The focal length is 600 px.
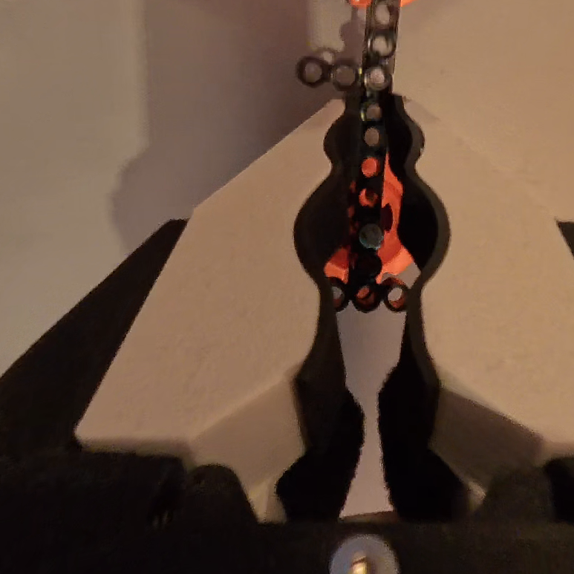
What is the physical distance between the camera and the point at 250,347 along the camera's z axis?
78 mm

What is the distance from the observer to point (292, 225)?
9.3 cm

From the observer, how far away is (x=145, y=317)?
0.083m

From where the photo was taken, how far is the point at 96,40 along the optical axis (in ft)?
0.564

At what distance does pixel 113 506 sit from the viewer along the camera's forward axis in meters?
0.066

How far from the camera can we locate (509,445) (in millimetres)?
67

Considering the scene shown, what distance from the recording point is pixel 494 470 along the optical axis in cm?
7.2

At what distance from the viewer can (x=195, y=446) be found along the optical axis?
0.070 m
